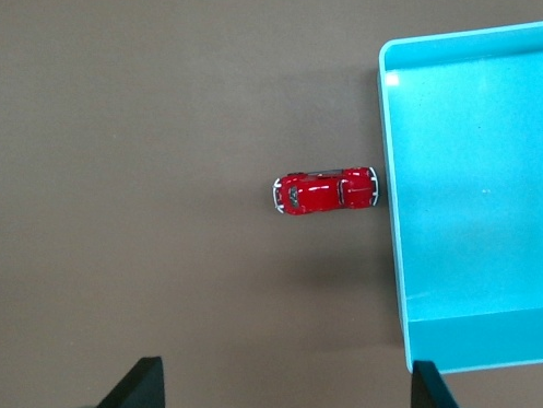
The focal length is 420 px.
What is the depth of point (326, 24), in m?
0.447
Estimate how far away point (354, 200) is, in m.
0.460
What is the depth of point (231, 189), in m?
0.487
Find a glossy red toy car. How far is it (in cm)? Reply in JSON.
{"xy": [300, 193], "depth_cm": 45.1}
